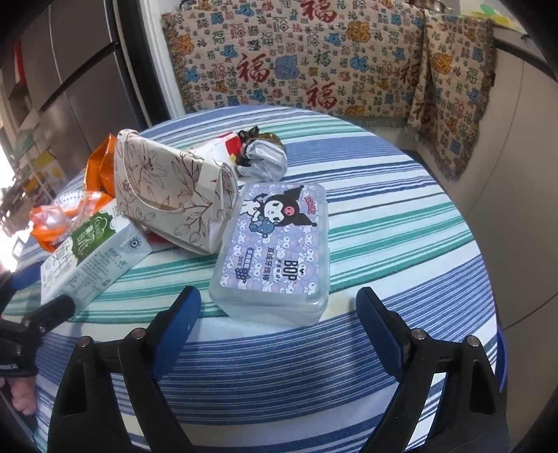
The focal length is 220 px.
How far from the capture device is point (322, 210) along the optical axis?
12.8 cm

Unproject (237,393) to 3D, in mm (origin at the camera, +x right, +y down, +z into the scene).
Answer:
(-21, 88, 90)

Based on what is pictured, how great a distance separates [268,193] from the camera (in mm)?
138

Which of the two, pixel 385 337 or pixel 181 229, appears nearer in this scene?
pixel 385 337

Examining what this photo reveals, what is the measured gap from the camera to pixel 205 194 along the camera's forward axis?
107 millimetres

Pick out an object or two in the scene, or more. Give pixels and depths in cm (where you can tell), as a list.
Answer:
- carton (87,258)
- cartoon label (279,244): 11.3 cm
- crumpled silver wrapper (265,157): 18.0 cm

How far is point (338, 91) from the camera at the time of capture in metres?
0.672

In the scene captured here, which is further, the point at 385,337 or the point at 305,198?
the point at 305,198

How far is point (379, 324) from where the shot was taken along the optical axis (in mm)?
81

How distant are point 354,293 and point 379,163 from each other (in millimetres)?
156

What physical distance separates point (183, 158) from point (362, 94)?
845 millimetres

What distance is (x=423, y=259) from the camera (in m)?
0.133

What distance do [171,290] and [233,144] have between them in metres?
0.151

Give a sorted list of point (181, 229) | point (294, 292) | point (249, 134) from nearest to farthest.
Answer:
1. point (294, 292)
2. point (181, 229)
3. point (249, 134)

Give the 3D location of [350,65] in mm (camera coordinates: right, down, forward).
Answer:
(270, -602, 581)

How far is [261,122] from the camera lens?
0.302m

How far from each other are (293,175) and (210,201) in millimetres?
116

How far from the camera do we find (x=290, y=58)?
22.73 inches
